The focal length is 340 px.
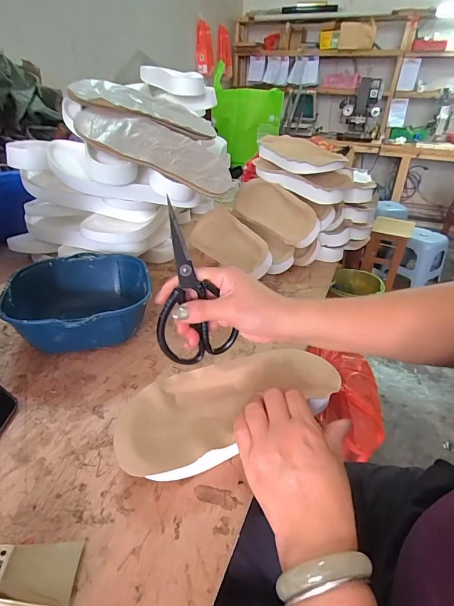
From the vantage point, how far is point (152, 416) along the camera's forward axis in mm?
331

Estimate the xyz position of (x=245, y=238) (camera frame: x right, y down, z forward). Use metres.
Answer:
(0.037, -0.127, 0.662)

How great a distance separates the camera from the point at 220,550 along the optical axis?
0.263 metres

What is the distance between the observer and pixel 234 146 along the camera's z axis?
1.495 metres

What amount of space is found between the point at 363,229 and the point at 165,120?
0.477m

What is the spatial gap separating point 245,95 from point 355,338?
124.5cm

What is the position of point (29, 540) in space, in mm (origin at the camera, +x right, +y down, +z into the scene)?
(-156, 186, 265)

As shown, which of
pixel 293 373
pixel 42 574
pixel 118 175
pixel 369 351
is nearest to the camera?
pixel 42 574

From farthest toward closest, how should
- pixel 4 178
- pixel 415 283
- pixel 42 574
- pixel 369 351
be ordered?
pixel 415 283 → pixel 4 178 → pixel 369 351 → pixel 42 574

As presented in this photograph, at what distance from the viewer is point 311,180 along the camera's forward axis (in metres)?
0.678

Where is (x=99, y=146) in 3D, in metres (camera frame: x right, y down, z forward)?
(-0.185, -0.225, 0.487)

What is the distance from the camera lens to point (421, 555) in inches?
10.97

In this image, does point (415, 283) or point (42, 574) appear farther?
point (415, 283)

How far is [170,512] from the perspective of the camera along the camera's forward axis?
28.6cm

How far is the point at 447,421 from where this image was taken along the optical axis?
1.260 meters

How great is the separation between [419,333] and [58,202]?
1.910 feet

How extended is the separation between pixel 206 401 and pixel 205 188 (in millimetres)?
315

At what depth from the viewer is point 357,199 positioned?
0.720 metres

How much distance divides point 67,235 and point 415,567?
64.9 cm

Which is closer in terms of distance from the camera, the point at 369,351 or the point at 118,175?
the point at 369,351

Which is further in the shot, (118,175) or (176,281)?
(118,175)

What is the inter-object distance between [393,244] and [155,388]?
2.056 m

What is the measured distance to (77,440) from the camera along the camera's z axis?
0.342 meters
